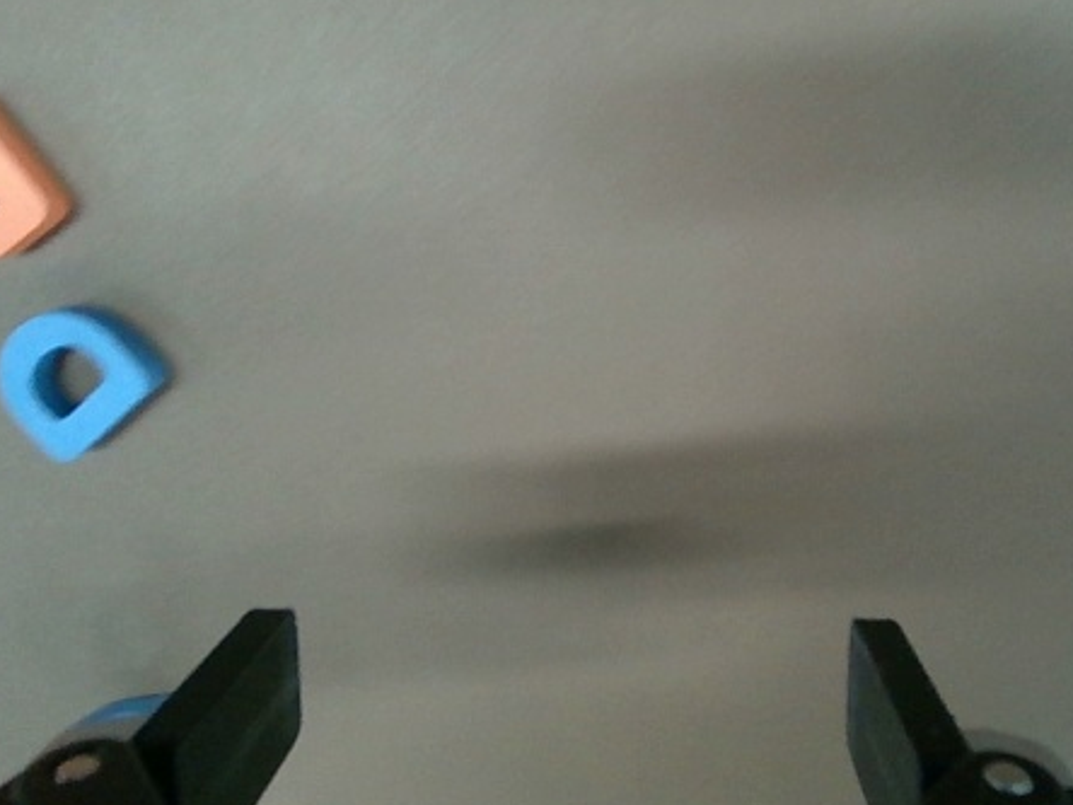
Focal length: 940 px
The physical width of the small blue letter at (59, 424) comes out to 3.3 centimeters.
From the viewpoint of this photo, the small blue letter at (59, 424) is 20.5 centimeters away.
